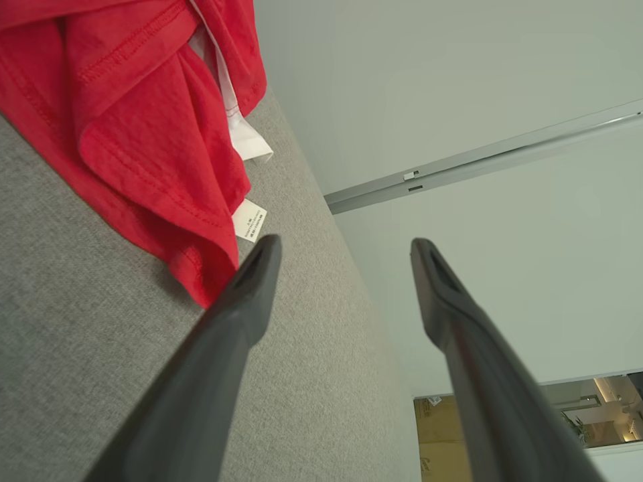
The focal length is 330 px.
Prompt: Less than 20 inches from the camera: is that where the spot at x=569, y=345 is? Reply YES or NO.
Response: NO

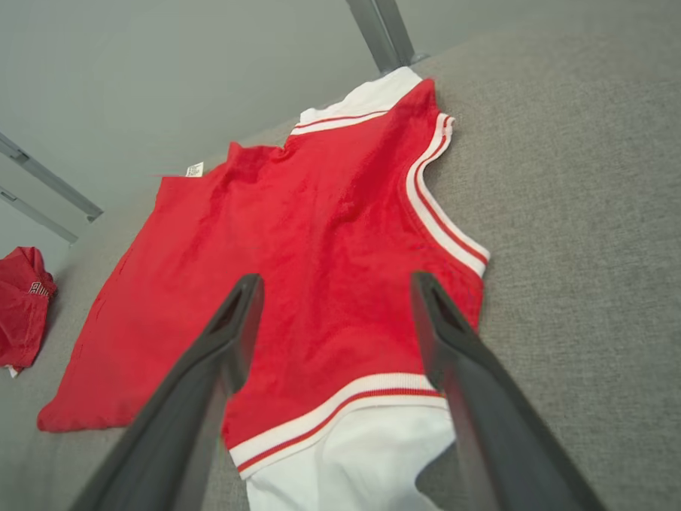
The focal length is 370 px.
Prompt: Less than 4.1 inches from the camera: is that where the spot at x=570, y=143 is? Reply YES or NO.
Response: NO

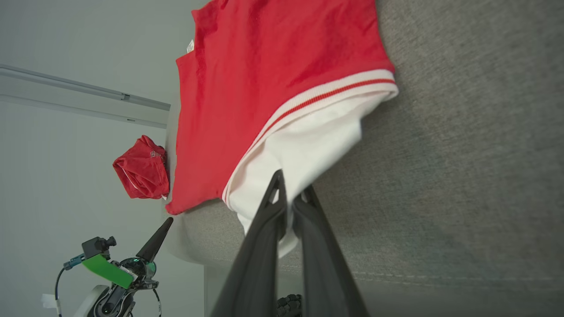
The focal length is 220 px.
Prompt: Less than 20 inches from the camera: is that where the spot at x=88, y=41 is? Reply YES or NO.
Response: NO

